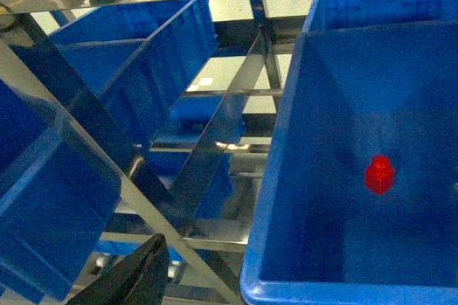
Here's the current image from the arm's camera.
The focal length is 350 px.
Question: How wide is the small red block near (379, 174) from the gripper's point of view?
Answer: That'd be about 5.1 centimetres.

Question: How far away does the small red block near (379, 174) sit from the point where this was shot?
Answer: Maybe 51.4 centimetres.

